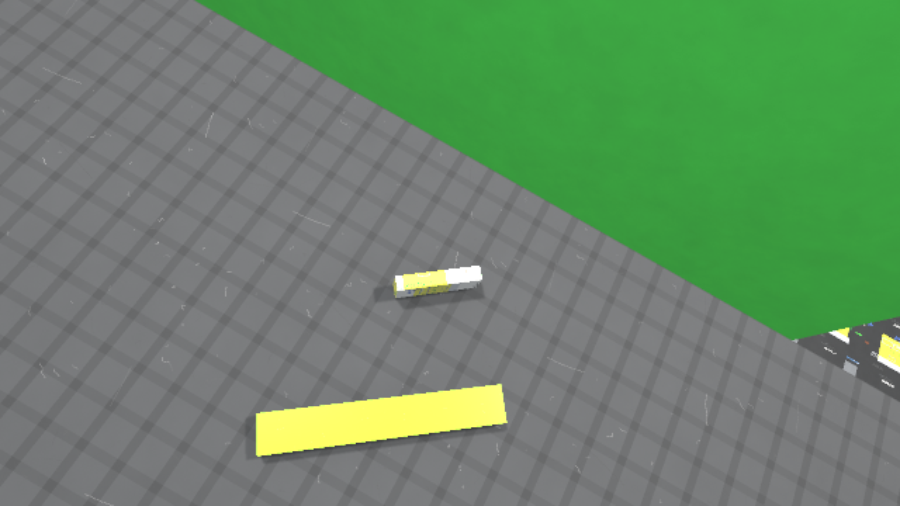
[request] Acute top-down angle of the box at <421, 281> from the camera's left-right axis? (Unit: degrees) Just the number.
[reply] 10
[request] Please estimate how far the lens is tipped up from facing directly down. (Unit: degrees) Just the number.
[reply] 21
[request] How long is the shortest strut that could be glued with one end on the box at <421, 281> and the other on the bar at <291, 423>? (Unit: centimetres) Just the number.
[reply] 7
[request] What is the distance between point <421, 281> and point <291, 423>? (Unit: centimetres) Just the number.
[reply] 12
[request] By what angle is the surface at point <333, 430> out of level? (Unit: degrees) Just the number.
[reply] 0
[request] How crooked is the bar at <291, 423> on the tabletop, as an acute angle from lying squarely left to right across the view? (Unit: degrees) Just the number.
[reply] 7
